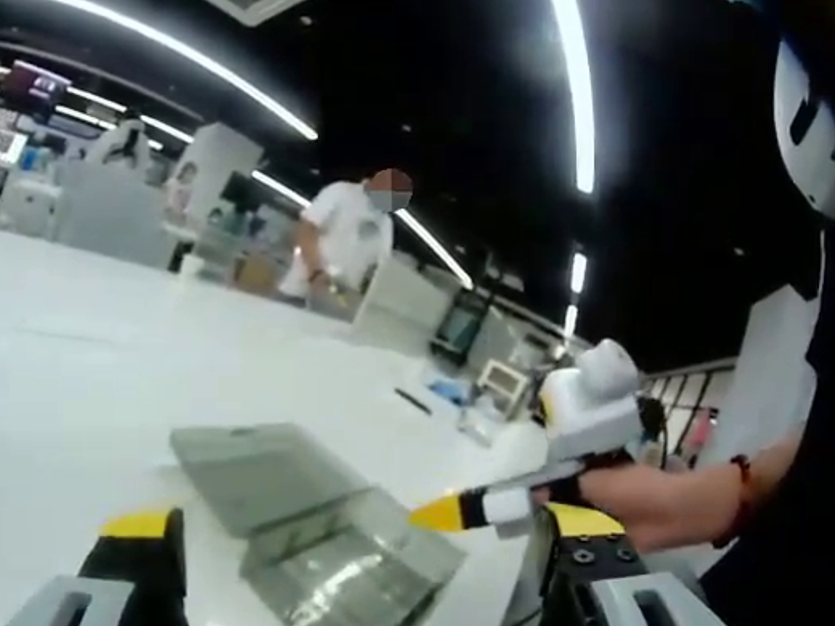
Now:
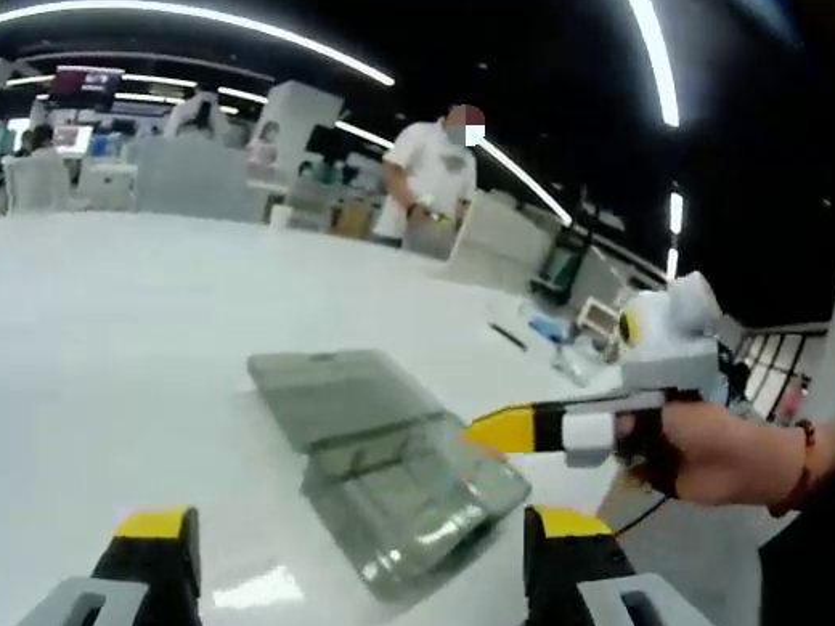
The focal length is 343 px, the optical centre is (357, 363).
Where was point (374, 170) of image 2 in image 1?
[282, 225]
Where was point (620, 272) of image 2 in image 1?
[516, 329]
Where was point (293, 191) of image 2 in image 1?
[201, 239]
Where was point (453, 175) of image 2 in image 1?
[366, 240]
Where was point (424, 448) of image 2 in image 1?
[354, 523]
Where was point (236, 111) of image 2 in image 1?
[160, 147]
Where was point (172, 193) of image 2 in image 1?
[90, 227]
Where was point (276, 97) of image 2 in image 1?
[202, 138]
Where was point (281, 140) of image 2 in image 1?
[198, 183]
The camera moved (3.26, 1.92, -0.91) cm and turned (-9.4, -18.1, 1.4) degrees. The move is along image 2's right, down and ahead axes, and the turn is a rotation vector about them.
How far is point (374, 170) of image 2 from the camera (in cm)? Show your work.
In image 1: (282, 225)
Lens distortion: too large to triangulate
Depth ≈ 409.4 cm
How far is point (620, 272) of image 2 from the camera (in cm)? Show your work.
In image 1: (516, 329)
Lens distortion: too large to triangulate
Depth ≈ 443.8 cm
